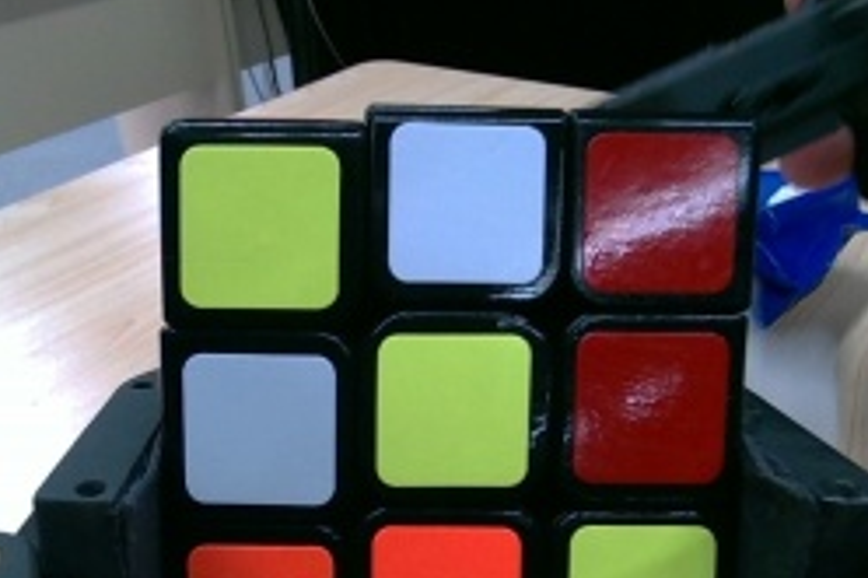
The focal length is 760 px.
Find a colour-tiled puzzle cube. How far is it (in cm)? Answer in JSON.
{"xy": [456, 274], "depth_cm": 7.8}
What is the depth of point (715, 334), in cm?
7.8
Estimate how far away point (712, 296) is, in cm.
7.8
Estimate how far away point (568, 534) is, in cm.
8.1
